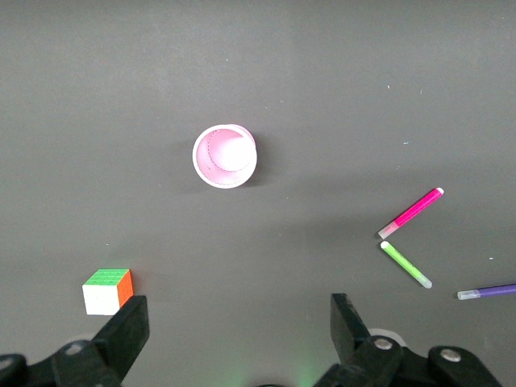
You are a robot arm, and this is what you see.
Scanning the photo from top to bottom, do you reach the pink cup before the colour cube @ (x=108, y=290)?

Yes.

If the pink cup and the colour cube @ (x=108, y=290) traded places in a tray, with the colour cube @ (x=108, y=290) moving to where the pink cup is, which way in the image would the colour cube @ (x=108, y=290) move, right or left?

Right.

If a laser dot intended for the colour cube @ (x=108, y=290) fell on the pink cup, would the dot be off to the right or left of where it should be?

Right.

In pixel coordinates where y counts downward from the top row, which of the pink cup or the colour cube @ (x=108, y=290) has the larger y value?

The colour cube.

